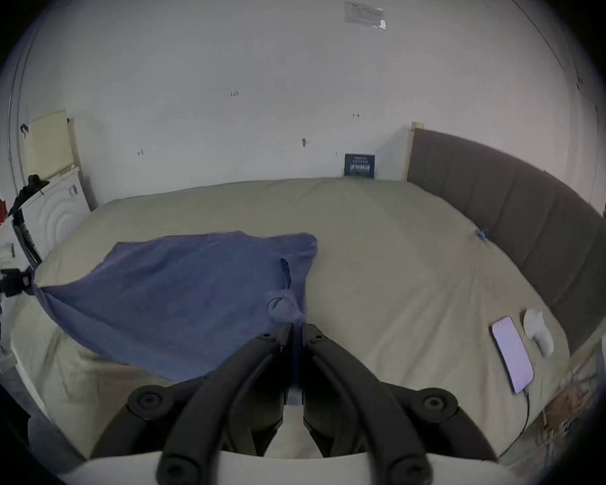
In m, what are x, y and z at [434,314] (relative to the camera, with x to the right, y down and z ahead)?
(0.232, 0.127, 0.276)

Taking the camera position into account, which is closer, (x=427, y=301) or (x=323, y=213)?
(x=427, y=301)

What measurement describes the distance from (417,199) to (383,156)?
456 millimetres

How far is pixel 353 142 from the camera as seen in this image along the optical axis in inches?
36.11

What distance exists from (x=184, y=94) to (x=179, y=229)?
0.751 meters

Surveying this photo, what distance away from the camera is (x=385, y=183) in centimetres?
84.3

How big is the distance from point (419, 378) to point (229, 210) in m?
0.705

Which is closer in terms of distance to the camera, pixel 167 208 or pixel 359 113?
pixel 167 208

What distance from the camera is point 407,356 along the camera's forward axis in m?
0.228

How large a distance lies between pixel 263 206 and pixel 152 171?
0.832 m

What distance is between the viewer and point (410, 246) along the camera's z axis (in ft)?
1.419

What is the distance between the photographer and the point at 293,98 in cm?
77.0

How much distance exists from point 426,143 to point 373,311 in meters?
0.853

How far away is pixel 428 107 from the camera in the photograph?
79.2cm

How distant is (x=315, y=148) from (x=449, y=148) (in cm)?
64.3

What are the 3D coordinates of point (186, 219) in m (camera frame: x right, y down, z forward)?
(-0.424, -0.085, 0.619)

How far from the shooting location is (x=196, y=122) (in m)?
0.774

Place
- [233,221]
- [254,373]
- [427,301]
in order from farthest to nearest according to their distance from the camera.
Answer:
[233,221] > [427,301] > [254,373]

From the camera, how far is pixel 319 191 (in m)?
0.762

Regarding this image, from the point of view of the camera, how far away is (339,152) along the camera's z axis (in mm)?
946

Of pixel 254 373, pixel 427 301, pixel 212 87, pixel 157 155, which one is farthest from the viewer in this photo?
pixel 157 155

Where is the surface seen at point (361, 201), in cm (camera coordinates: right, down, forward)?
(20.7, -14.3, 65.6)

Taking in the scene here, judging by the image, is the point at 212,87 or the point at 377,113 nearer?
the point at 212,87
